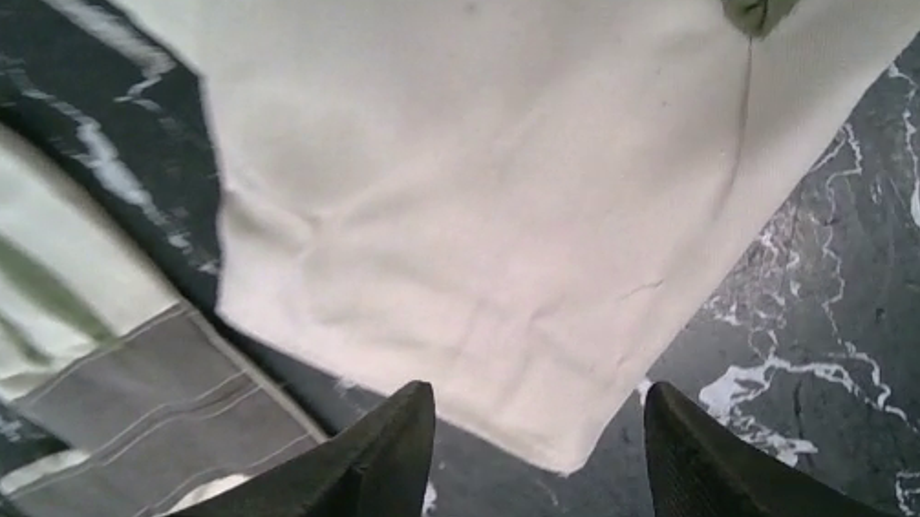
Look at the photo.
- I need to line up with the fabric at (x=81, y=338). How far sideways, in centimetres?
- Left by 16.5cm
- Please report the distance between the lens and the fabric at (x=81, y=338). (in centimetres)
- 25.3cm
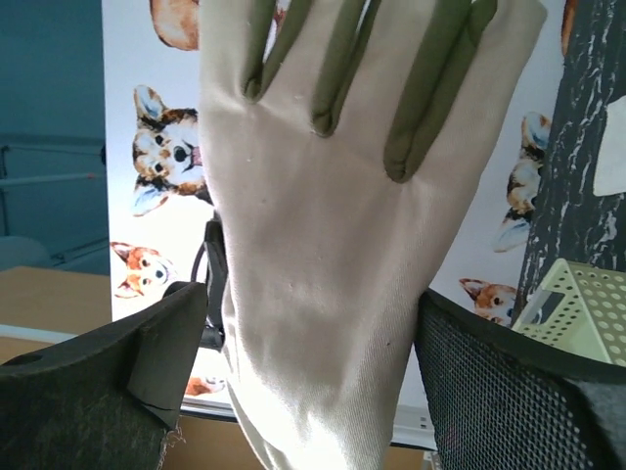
- I need to line up with the glove at (x=346, y=144). How far sideways, in centimetres?
- Right by 1.3cm
- Please report the distance between the lens and the glove at (x=346, y=144). (in centimetres)
- 12.4cm
